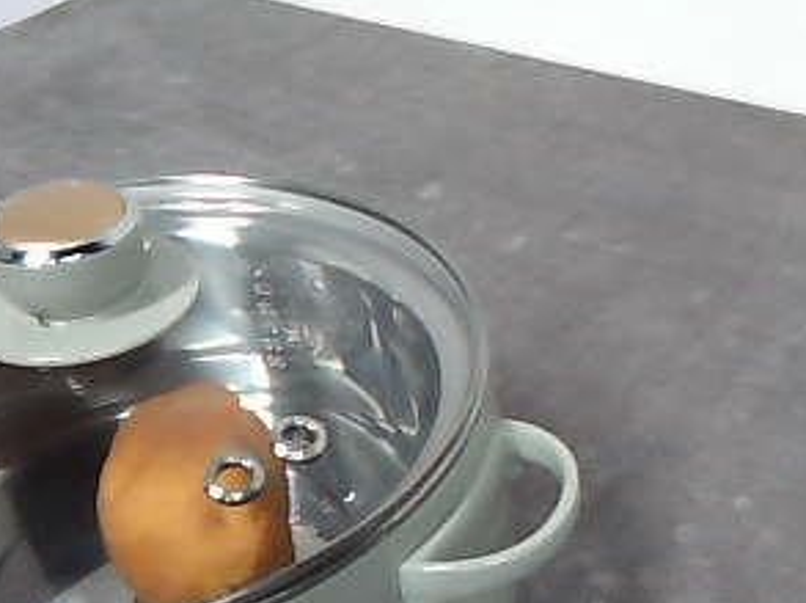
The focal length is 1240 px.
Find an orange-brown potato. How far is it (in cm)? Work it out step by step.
Pixel: (185, 549)
Edge pixels: (99, 525), (281, 464)
Size in the image = sqrt((281 - 99)^2 + (525 - 464)^2) = 192 px
True size: about 6.2 cm
Distance from the camera = focal length * true size / size in the image = 1240 * 6.2 / 192 = 40.0 cm
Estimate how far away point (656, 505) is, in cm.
54.3
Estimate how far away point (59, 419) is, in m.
0.468
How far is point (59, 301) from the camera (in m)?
0.356
